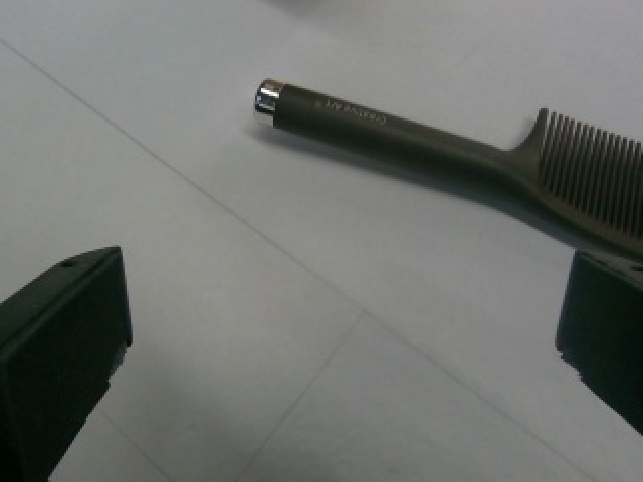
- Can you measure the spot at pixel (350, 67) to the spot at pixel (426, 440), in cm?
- 16.1 centimeters.
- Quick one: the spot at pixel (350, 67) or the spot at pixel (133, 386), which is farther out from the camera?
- The spot at pixel (350, 67).
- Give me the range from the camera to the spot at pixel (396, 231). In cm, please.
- 18.0 centimeters.
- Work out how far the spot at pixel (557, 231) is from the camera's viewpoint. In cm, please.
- 17.8 centimeters.
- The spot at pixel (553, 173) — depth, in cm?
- 17.6 centimeters.
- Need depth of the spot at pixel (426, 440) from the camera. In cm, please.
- 15.8 centimeters.
